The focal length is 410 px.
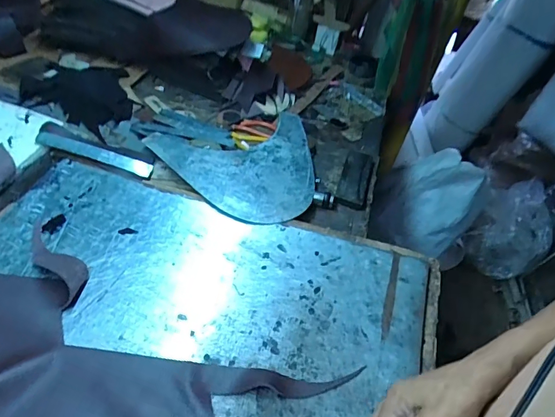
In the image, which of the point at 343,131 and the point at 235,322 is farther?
the point at 343,131

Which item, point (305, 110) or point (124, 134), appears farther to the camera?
point (305, 110)

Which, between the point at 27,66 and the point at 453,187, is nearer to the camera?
the point at 27,66

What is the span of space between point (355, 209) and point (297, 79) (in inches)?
25.38

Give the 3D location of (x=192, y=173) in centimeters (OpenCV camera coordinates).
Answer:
(-14.4, -6.0, 70.5)

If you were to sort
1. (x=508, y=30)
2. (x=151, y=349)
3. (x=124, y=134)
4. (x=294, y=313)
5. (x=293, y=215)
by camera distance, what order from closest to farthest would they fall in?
(x=151, y=349)
(x=294, y=313)
(x=293, y=215)
(x=124, y=134)
(x=508, y=30)

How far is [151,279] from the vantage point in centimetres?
57.3

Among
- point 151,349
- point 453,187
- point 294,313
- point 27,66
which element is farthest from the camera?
point 453,187

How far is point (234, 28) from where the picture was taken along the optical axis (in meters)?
0.90

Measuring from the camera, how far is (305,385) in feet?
1.61

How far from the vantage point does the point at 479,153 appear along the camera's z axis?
2.01 meters

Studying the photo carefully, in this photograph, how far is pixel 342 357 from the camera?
0.52m

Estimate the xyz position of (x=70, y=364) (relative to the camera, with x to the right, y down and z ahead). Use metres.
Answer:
(-0.239, 0.180, 0.479)

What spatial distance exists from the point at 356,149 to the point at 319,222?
24.0 cm

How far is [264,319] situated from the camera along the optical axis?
546 mm

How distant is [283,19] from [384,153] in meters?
0.53

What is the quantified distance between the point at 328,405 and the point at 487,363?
0.18m

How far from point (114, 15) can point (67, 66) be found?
0.517ft

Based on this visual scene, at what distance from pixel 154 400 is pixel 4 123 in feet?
1.82

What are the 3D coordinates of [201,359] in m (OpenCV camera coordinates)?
(-0.092, 0.182, 0.500)

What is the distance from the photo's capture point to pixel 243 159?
2.457 ft

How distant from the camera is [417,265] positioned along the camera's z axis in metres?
0.61

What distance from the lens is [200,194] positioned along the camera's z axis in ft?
2.23
